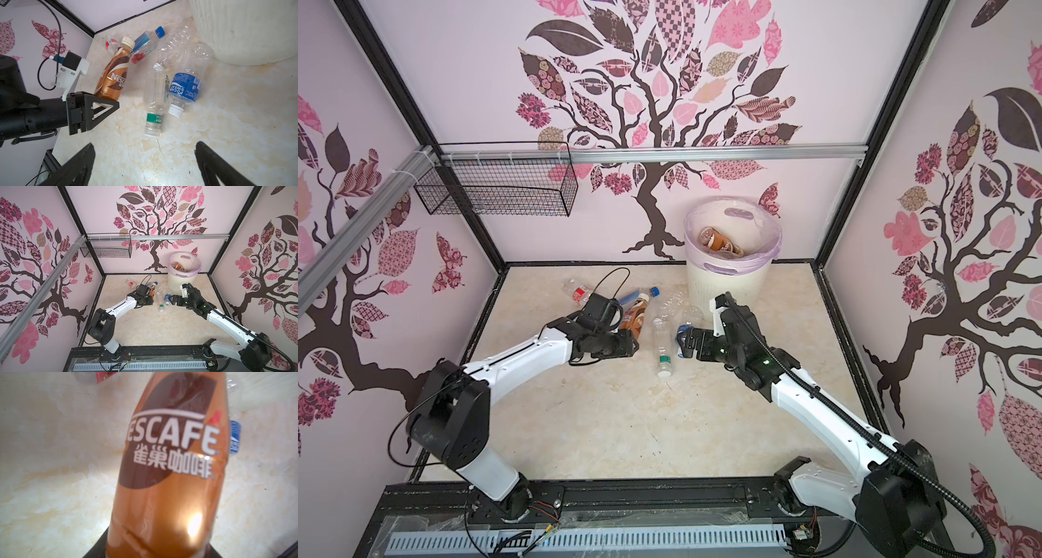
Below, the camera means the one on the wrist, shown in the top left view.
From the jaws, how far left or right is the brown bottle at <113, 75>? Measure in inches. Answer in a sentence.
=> The sideways correction needed to align the end effector with the brown bottle at <113, 75> is 3.1 in left.
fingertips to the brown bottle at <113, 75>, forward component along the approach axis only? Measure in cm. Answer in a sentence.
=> Only counting the approach direction, the brown bottle at <113, 75> is forward of the fingertip plane by 16.9 cm.
